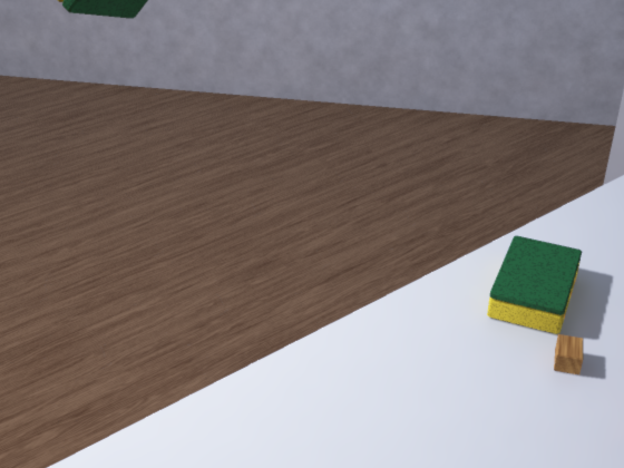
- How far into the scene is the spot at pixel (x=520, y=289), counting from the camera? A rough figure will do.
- 663 mm.
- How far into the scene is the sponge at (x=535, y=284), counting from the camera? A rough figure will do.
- 667 mm.
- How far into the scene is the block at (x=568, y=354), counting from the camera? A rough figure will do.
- 613 mm.
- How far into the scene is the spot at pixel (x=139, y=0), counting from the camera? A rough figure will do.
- 449 mm.
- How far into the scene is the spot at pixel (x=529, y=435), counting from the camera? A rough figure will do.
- 570 mm.
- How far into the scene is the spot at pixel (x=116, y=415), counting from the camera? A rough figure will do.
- 1793 mm.
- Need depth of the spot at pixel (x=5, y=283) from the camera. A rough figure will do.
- 2172 mm.
